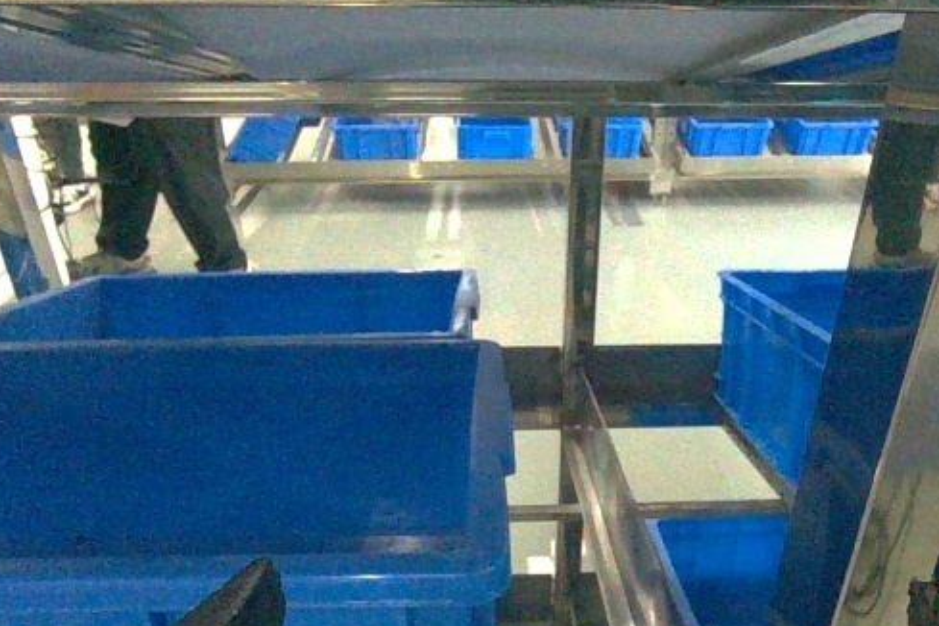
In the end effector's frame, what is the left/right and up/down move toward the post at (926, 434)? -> 7.8 cm right, 2.7 cm down.
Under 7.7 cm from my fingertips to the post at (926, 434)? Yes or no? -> No.
